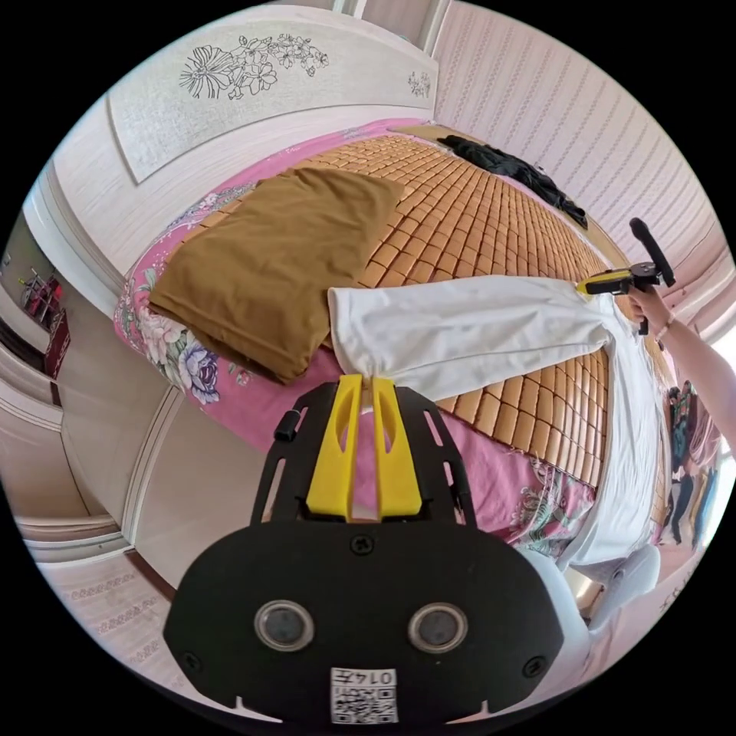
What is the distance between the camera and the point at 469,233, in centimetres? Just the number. 37.0
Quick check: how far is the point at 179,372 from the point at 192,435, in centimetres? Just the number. 82.8
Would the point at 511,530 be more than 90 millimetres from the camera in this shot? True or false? true
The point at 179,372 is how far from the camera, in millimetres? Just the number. 234
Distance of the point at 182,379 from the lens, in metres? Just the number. 0.237
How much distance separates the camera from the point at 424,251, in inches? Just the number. 12.7
